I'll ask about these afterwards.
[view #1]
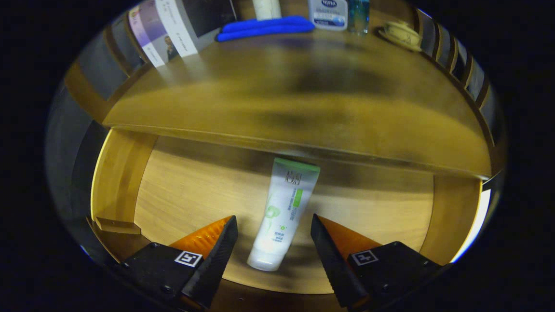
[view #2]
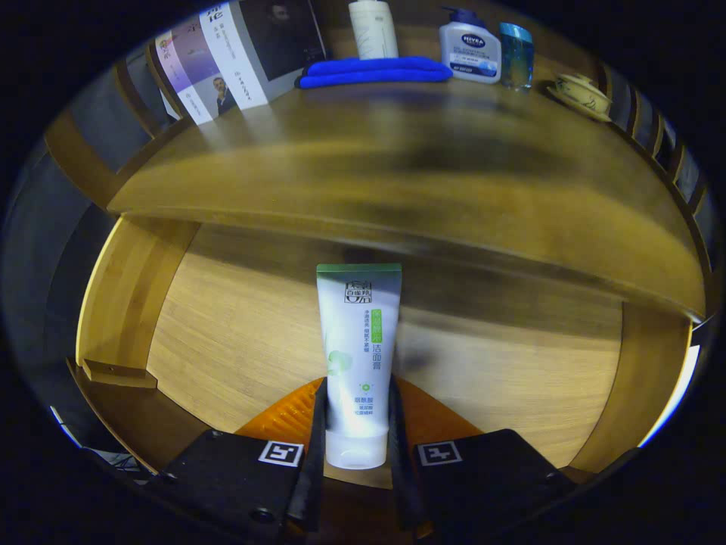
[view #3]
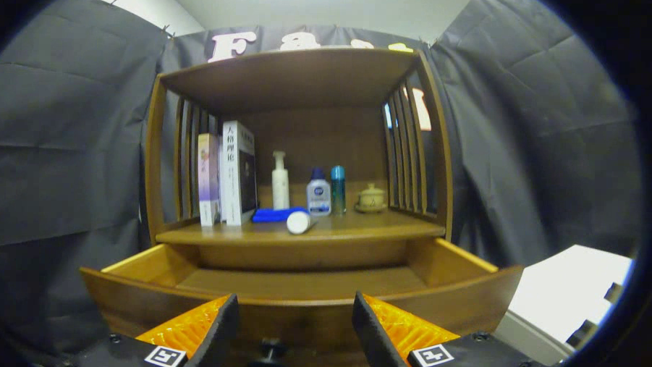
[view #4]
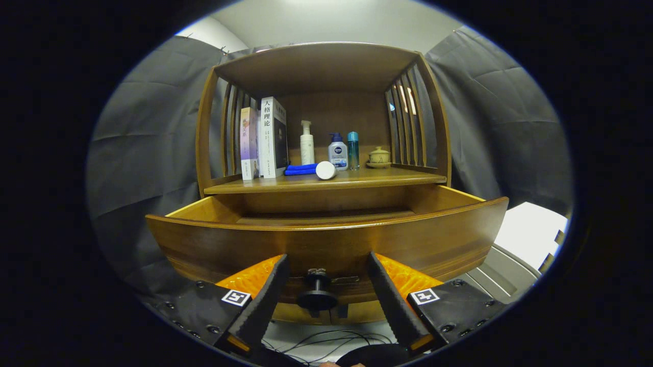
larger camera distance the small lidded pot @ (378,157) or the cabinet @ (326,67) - The small lidded pot
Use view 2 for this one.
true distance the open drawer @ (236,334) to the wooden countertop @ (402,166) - 20.7 cm
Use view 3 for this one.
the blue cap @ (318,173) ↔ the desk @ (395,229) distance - 29.0 cm
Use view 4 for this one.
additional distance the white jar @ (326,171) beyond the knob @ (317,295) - 23.4 cm
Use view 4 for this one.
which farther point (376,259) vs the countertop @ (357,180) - The countertop @ (357,180)
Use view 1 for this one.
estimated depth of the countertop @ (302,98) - 9.1 cm
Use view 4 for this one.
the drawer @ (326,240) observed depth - 13.7 cm
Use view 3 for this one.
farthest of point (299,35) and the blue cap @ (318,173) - Point (299,35)
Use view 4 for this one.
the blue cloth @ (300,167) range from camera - 48.0 cm
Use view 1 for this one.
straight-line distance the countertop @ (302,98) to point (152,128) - 11.6 cm
